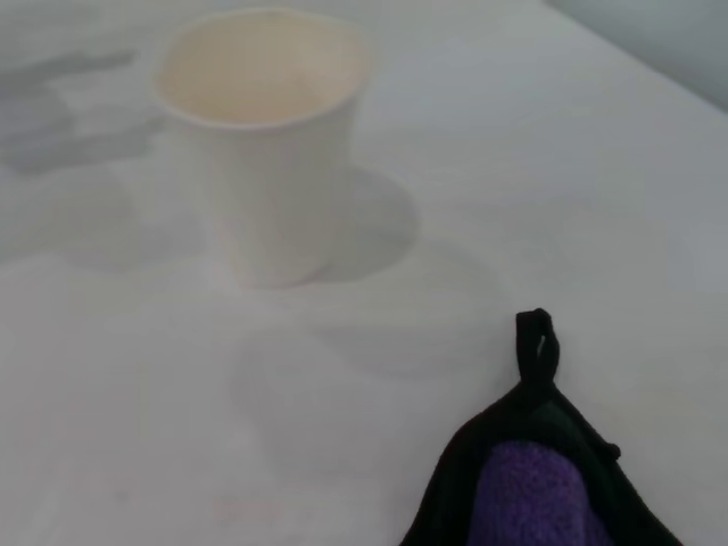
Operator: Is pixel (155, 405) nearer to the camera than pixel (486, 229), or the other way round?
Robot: pixel (155, 405)
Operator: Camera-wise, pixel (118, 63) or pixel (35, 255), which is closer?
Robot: pixel (35, 255)
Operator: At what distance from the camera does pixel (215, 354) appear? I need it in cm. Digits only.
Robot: 24.3
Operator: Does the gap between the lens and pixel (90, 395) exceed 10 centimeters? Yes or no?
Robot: yes
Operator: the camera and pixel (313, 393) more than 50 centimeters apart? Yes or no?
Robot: no
